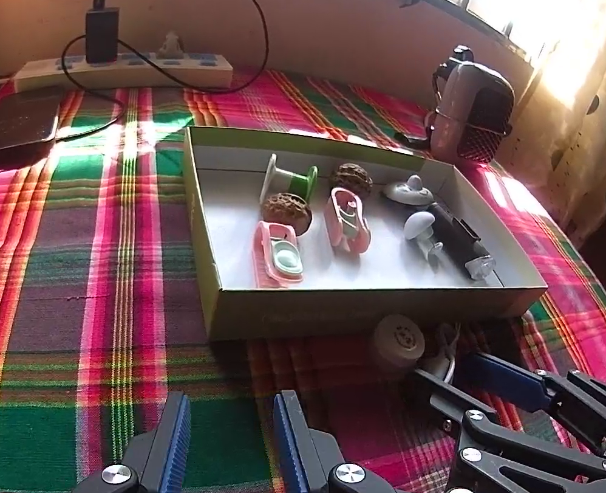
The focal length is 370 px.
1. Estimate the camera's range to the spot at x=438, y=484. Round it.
0.14 meters
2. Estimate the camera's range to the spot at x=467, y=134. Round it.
0.40 meters
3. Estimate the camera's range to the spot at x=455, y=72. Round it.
0.37 meters
